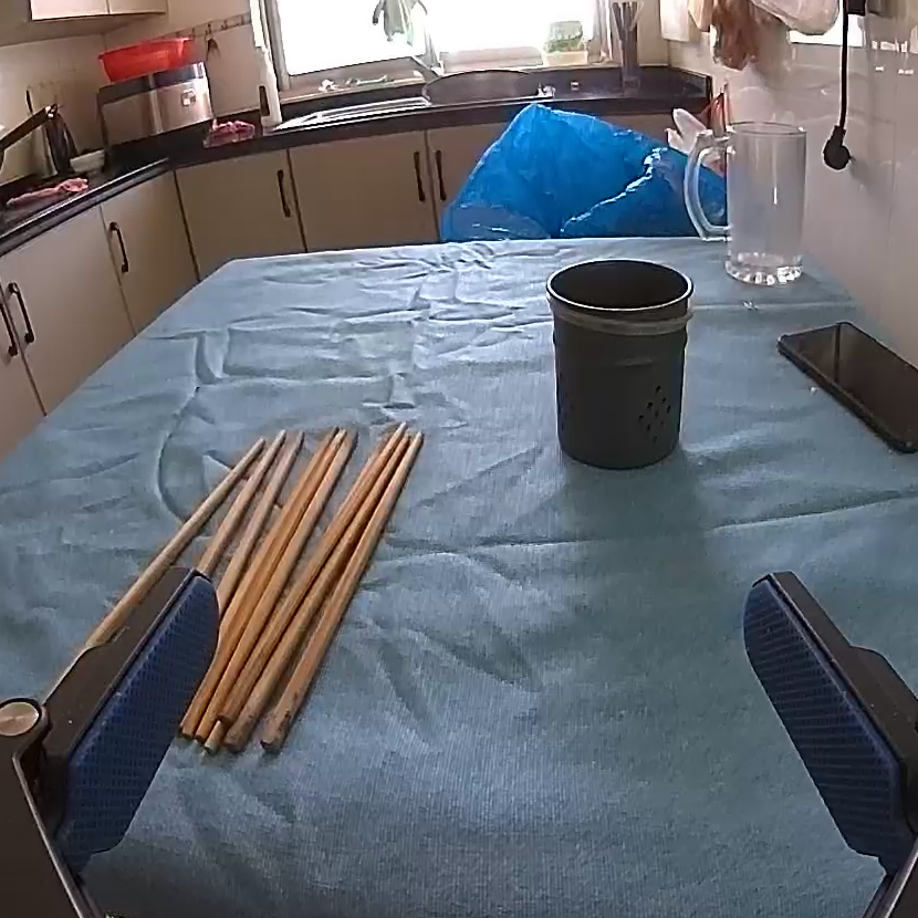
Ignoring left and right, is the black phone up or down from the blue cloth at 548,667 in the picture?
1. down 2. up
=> 2
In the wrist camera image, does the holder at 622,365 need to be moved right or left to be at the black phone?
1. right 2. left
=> 1
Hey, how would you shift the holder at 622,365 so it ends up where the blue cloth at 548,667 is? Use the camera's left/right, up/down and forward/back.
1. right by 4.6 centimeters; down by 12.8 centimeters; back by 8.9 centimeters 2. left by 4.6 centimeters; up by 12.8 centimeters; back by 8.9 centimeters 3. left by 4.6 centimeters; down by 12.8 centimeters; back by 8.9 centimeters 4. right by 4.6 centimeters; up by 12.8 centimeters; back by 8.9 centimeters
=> 3
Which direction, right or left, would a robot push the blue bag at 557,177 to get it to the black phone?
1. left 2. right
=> 2
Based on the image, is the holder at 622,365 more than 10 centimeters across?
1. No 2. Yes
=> 1
